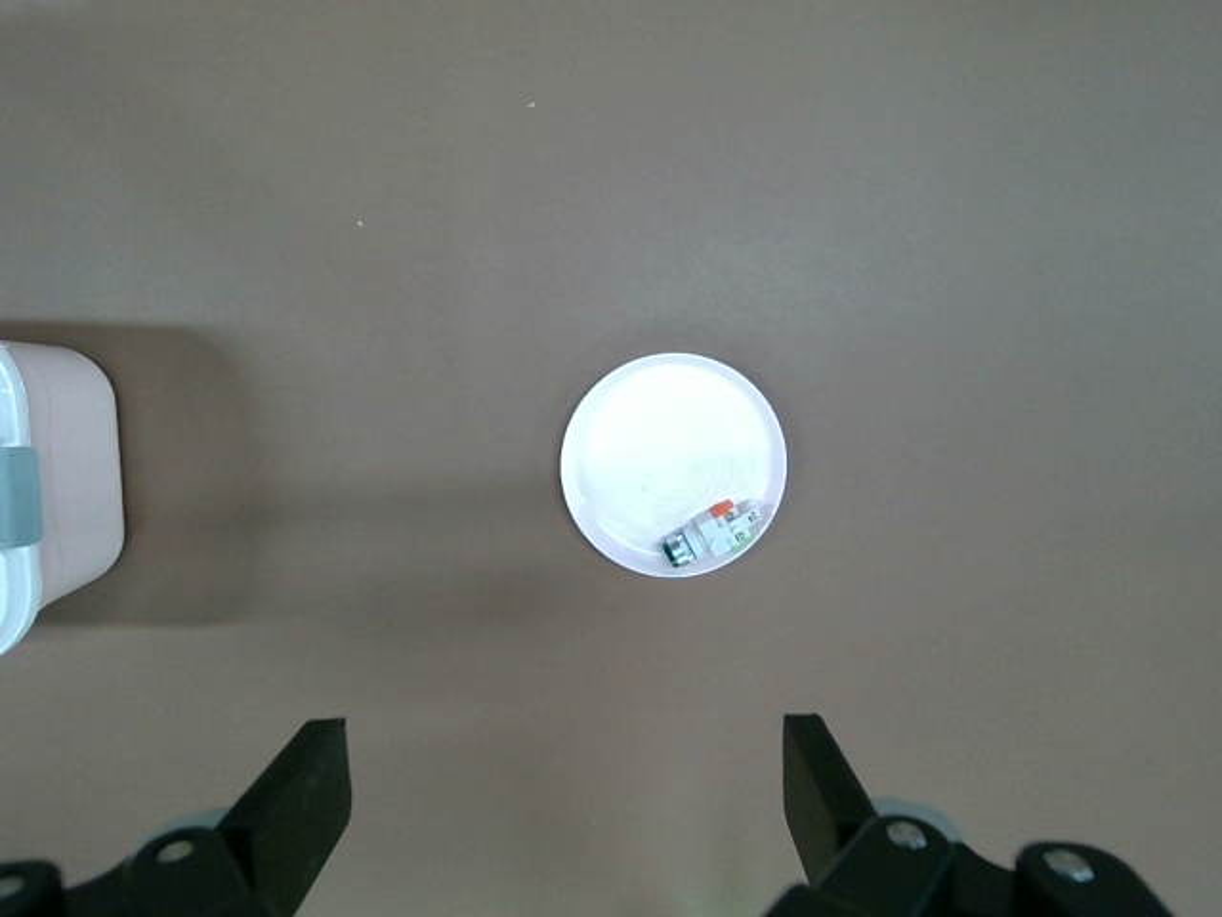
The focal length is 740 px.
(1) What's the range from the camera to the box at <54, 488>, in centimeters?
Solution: Somewhere near 51cm.
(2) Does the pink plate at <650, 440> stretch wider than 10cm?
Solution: yep
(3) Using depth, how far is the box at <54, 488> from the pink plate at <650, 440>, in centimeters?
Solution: That's roughly 44cm.
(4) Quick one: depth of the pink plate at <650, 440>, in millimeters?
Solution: 618mm.
